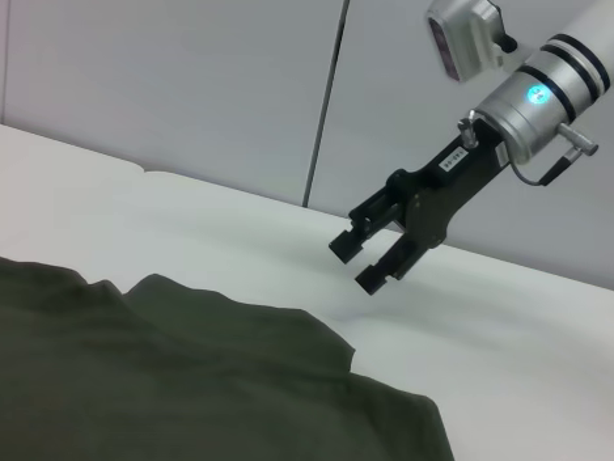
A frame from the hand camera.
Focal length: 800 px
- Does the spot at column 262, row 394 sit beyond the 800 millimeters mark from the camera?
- nope
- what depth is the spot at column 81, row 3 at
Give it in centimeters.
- approx. 84.5 centimeters
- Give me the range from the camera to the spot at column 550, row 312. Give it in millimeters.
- approx. 721 millimeters
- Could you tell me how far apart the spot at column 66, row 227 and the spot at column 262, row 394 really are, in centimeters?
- approx. 28.1 centimeters
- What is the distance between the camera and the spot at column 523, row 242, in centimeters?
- approx. 81.3 centimeters
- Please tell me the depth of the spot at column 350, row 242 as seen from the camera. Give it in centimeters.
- approx. 59.2 centimeters
